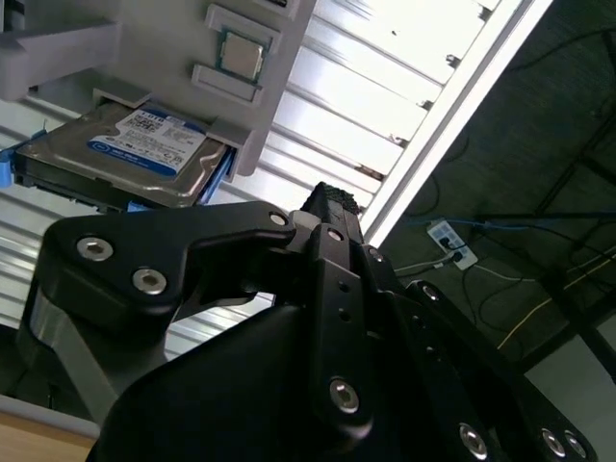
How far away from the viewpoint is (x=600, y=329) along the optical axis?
1.412m

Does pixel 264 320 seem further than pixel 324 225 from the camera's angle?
No

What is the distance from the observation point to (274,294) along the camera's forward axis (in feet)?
0.367

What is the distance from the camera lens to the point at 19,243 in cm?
44.5

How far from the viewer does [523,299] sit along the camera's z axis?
1.522 metres

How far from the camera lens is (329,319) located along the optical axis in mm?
80

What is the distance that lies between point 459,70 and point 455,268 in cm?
124.2

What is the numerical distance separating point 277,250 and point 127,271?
0.146ft

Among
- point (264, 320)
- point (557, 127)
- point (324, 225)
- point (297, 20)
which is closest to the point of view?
point (264, 320)

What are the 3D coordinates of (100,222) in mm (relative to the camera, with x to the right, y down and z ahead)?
(-43, -1, 79)

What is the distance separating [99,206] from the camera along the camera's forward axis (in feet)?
0.756

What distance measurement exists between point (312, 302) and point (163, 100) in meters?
0.314

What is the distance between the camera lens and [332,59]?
32.5 centimetres

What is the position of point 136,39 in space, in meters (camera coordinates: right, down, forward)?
(-0.142, -0.158, 0.315)

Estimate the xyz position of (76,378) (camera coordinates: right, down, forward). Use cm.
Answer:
(-4.2, 2.7, 6.9)

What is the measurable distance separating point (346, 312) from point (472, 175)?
1.296 metres

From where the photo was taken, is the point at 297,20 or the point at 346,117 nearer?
the point at 297,20

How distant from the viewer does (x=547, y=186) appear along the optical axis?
4.103ft

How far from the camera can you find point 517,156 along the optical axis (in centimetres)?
120.6

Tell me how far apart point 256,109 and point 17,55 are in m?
0.178

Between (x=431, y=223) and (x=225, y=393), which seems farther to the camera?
(x=431, y=223)

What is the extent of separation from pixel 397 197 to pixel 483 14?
0.173m

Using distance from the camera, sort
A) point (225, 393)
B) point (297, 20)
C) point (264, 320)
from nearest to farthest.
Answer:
point (225, 393)
point (264, 320)
point (297, 20)
